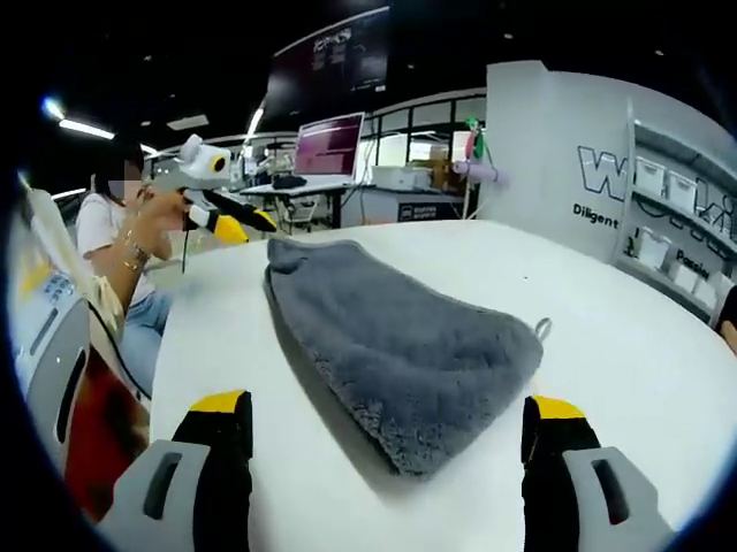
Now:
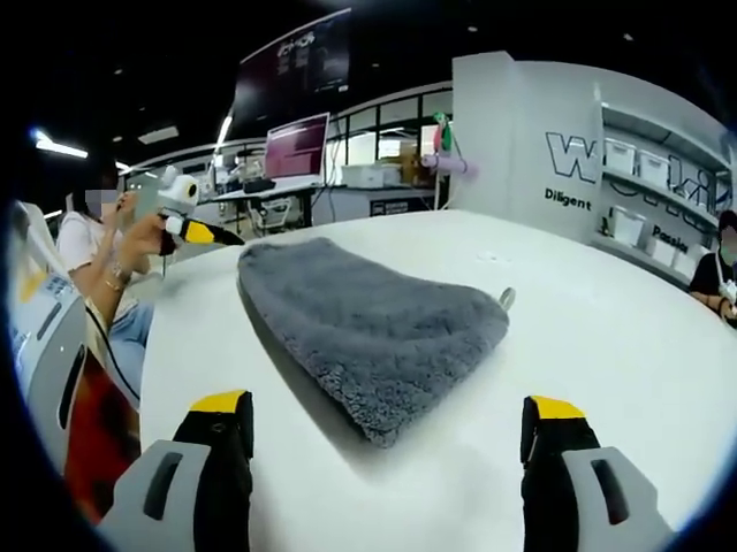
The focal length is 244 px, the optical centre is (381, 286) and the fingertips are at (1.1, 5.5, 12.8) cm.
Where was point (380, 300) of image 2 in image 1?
[417, 323]
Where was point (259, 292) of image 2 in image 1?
[288, 301]
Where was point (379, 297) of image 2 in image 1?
[416, 319]
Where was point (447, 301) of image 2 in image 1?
[486, 330]
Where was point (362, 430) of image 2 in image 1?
[397, 470]
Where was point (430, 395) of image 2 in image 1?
[469, 437]
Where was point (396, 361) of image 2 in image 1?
[439, 401]
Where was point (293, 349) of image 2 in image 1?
[325, 372]
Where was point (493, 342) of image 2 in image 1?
[530, 378]
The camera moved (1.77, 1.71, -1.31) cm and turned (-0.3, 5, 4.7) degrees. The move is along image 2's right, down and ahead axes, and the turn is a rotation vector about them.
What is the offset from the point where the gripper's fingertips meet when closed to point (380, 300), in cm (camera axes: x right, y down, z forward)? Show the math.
In image 1: (417, 323)
Lens distortion: small
With the camera's turn undone = (417, 323) rotated by (0.3, -5, -4.7) degrees = (398, 319)
Parallax in y = 319 - 300 = 19 px
Pixels from centre = 319 - 286 = 33 px
Depth = (focal length * move down - pixels from centre * move ahead) / parallax = (244 * 1.71 - 33 * (-1.31)) / 19 = (417.24 - (-43.23)) / 19 = 460.47 / 19 = 24.2 cm
Right of the camera = (x - centre x) * depth / focal length = (380 - 381) * 24.2 / 244 = -0.1 cm
Down from the camera = (y - centre y) * depth / focal length = (300 - 286) * 24.2 / 244 = 1.4 cm
Offset = (right, down, depth) - fingertips = (-0.1, 1.4, 24.2) - (1.1, 5.5, 12.8) = (-1.2, -4.1, 11.4) cm
Is that point where the fingertips would close? no
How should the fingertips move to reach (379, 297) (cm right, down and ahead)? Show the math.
In image 1: (416, 319)
Lens distortion: small
With the camera's turn undone = (416, 319) rotated by (0.3, -5, -4.7) degrees = (397, 315)
Parallax in x = 397 - 379 = 18 px
Pixels from centre = 397 - 381 = 16 px
Depth = (focal length * move right - pixels from centre * move ahead) / parallax = (244 * 1.77 - 16 * (-1.31)) / 18 = (431.88 - (-20.96)) / 18 = 452.84 / 18 = 25.2 cm
Right of the camera = (x - centre x) * depth / focal length = (379 - 381) * 25.2 / 244 = -0.2 cm
Down from the camera = (y - centre y) * depth / focal length = (297 - 286) * 25.2 / 244 = 1.1 cm
Offset = (right, down, depth) - fingertips = (-0.2, 1.1, 25.2) - (1.1, 5.5, 12.8) = (-1.3, -4.4, 12.4) cm
Is that point where the fingertips would close? no
